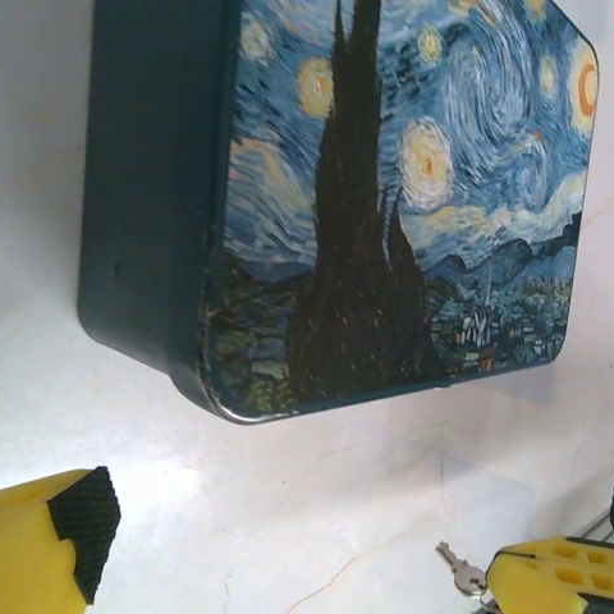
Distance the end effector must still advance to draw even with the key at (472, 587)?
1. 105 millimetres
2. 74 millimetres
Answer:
2
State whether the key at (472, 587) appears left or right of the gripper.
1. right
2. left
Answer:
1
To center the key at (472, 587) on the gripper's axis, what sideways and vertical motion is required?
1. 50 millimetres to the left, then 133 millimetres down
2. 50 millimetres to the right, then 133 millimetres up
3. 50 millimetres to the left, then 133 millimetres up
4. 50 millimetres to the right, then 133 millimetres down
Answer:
4
